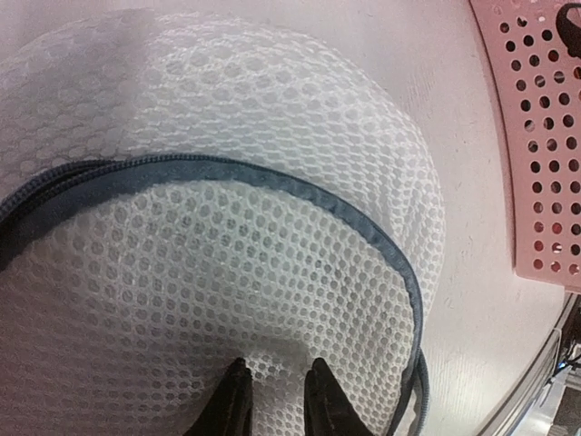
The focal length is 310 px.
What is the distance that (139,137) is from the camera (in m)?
0.079

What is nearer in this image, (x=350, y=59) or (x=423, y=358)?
(x=350, y=59)

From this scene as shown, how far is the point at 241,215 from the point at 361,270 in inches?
2.05

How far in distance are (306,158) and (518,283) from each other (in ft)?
0.771

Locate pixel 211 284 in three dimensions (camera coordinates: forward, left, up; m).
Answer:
(0.088, 0.021, -0.021)

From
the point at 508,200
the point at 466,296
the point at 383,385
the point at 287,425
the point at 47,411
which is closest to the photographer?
the point at 47,411

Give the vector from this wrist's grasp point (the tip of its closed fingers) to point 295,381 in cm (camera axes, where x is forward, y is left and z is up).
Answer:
(0.7, -0.5, -0.7)

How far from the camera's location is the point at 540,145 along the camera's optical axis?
16.0 cm

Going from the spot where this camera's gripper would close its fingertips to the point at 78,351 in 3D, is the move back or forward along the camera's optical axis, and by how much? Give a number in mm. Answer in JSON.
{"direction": "back", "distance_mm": 24}

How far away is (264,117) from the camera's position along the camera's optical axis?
3.84 inches

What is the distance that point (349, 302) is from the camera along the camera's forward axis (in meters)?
0.112

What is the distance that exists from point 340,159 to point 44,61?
0.346ft

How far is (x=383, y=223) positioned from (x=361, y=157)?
0.029 m

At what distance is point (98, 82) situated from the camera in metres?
0.072

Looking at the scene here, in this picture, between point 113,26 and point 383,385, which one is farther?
point 383,385

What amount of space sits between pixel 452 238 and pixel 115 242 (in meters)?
0.156

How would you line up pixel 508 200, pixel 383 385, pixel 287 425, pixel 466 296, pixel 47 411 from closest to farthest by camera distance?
pixel 47 411 → pixel 287 425 → pixel 383 385 → pixel 466 296 → pixel 508 200

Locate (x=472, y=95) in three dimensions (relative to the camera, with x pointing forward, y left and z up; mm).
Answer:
(163, -121, 75)

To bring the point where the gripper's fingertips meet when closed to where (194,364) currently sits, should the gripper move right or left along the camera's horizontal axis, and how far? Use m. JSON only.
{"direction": "left", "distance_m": 0.026}

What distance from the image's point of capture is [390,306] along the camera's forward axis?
12.1 centimetres

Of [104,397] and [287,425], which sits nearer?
[104,397]

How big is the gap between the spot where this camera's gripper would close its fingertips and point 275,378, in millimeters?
6

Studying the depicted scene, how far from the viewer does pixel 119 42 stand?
7.4 centimetres

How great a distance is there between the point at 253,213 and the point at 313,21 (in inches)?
3.15

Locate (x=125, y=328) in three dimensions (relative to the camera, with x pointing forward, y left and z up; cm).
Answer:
(7.6, 4.5, -3.3)

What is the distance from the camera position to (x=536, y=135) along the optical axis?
0.160 meters

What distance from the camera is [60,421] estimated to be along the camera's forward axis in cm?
6.4
